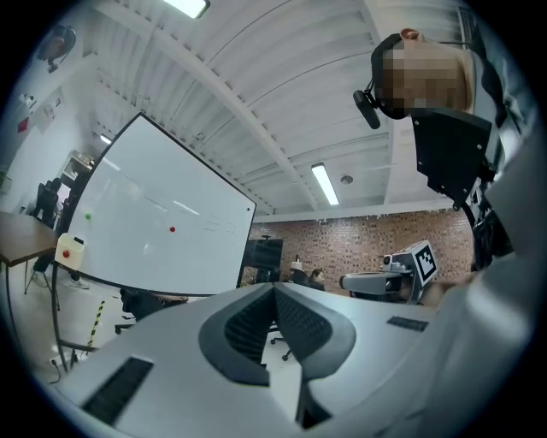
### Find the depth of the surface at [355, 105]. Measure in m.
1.36 m from the camera.

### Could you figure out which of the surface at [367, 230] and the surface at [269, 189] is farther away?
The surface at [269, 189] is deeper.

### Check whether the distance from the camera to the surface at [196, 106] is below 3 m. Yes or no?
Yes

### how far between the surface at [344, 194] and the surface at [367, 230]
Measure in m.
My estimate is 1.22 m.

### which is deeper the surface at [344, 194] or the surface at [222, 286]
The surface at [344, 194] is more distant.

